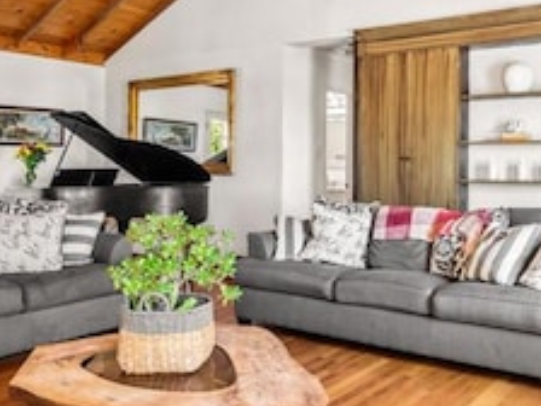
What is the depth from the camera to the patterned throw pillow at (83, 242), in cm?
443.4
